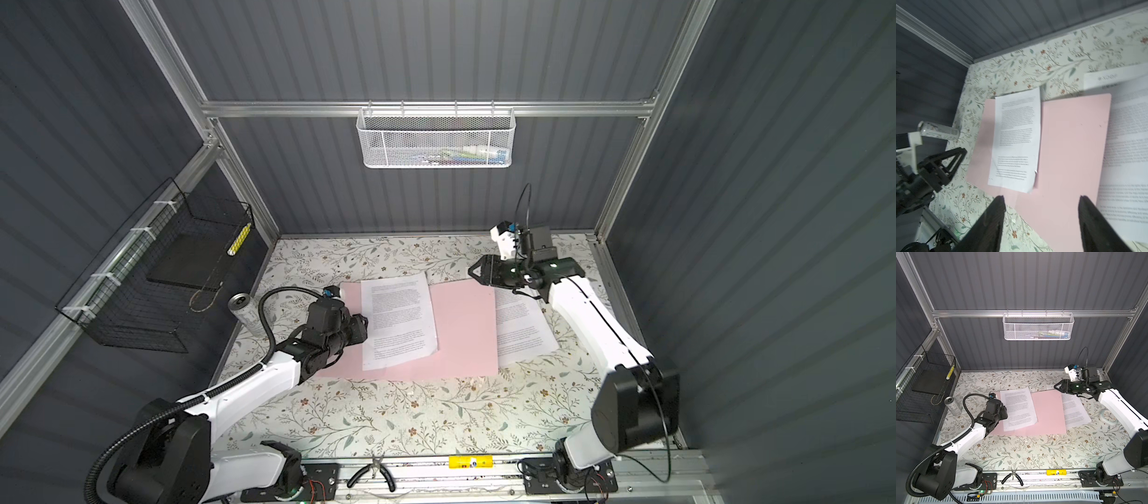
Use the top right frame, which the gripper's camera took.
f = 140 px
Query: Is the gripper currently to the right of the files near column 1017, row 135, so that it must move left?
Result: yes
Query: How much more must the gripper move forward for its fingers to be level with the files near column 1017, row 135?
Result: ~34.2 cm
